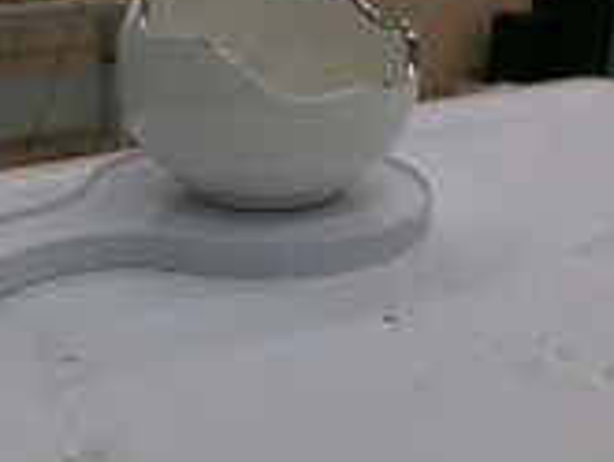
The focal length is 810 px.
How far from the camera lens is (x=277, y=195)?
34.8 cm

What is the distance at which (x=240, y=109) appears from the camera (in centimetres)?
31.9

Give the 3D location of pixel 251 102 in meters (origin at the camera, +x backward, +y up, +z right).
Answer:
(-0.318, 0.050, -0.023)

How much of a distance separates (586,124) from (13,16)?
3.460 ft

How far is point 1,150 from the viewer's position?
1.957 metres

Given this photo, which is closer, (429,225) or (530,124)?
(429,225)

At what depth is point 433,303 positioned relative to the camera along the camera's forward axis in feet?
1.022

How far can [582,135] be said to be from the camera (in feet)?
1.858

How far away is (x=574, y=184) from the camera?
46.4 cm

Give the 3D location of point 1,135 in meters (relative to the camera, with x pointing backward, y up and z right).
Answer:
(-1.917, 0.232, -0.746)

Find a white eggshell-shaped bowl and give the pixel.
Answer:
(269,80)

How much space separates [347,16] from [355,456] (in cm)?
25.1

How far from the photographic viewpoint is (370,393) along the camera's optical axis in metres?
0.251

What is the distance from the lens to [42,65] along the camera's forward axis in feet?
6.374

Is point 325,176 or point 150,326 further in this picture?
point 325,176

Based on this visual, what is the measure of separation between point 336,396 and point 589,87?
55.7 cm

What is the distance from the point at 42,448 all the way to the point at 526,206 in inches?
11.34
